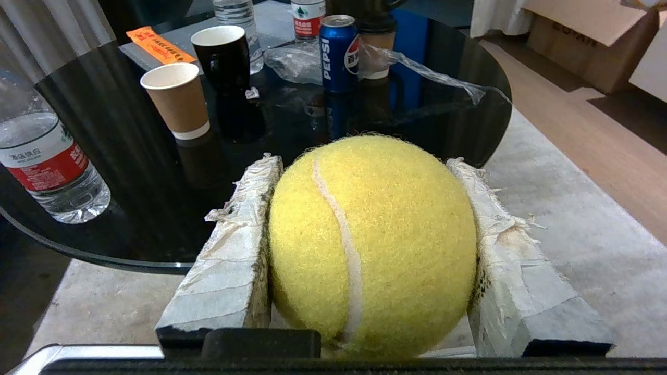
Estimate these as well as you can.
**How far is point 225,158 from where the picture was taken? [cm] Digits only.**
48.8

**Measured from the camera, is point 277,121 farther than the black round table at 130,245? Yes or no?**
Yes

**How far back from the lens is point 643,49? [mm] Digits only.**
1244

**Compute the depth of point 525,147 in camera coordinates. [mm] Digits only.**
1147

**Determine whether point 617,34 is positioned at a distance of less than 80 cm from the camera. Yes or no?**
No

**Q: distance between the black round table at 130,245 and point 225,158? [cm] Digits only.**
17.1

